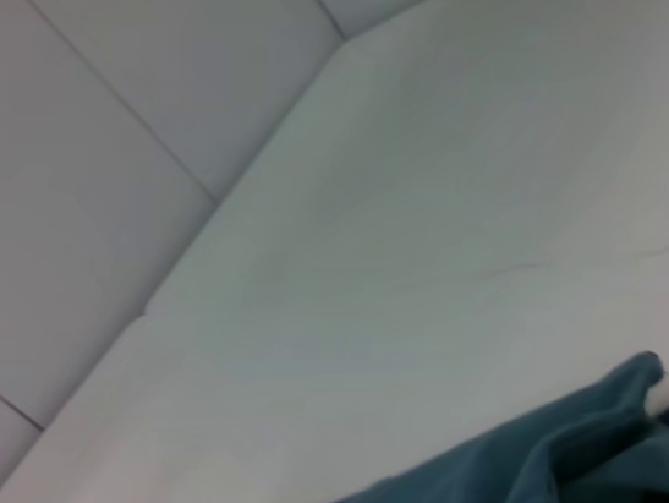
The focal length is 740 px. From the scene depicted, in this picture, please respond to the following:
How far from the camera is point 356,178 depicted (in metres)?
0.811

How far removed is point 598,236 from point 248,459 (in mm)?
297

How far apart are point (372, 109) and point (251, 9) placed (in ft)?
1.079

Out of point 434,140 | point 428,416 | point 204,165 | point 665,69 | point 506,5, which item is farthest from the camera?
point 204,165

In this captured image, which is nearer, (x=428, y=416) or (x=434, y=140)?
(x=428, y=416)

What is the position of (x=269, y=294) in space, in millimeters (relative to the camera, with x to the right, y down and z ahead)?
(-65, 43, 742)

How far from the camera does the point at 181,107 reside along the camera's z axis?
41.27 inches

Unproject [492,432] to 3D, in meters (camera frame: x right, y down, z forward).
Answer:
(0.085, 0.097, 0.404)

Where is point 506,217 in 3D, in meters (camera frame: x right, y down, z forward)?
(0.131, -0.026, 0.567)

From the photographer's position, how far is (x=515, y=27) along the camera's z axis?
819 mm

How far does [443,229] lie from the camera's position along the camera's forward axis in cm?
61.4

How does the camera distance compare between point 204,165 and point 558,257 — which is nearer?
point 558,257

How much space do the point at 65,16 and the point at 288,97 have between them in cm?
36.4

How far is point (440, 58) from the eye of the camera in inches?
35.46

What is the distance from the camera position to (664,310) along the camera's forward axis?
408mm

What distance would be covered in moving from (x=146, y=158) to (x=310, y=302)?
44.5 cm

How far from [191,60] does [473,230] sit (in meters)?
0.627

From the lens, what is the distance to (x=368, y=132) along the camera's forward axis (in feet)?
2.896

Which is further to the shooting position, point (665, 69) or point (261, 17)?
point (261, 17)

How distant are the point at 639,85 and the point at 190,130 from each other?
0.650 meters

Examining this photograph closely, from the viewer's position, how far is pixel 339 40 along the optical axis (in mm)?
1248

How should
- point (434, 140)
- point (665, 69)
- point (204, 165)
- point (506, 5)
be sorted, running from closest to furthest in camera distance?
1. point (665, 69)
2. point (434, 140)
3. point (506, 5)
4. point (204, 165)

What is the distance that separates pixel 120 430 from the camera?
74.7cm
